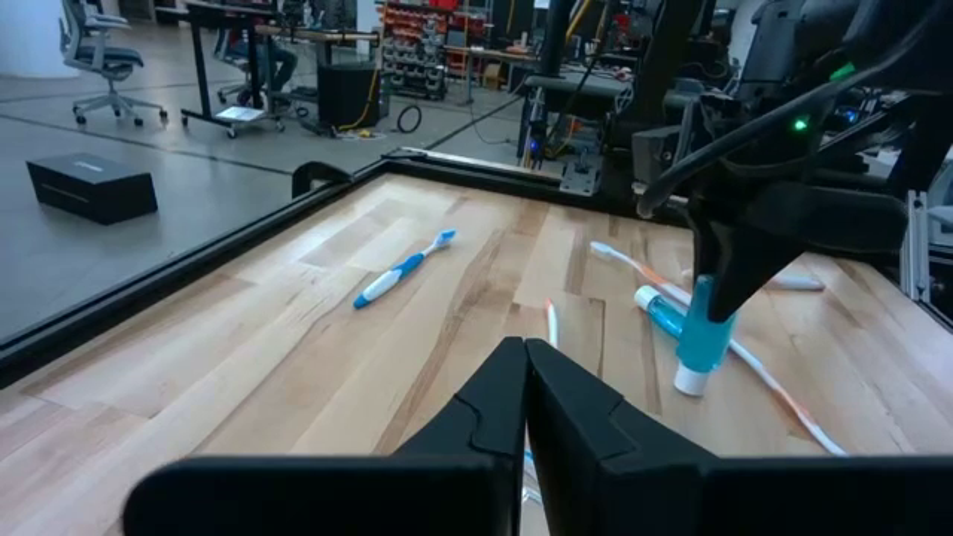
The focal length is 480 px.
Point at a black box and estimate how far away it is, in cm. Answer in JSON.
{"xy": [84, 185], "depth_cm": 185.1}
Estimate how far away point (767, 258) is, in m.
0.242
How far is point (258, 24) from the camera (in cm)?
307.0
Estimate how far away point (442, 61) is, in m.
3.592
